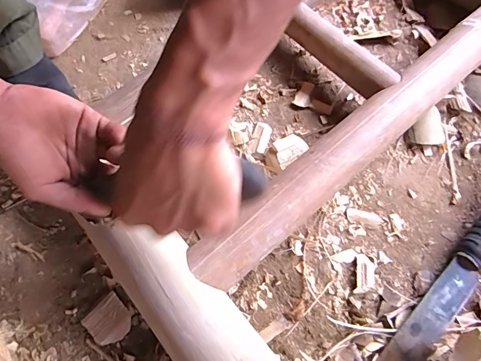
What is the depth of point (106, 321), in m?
0.405
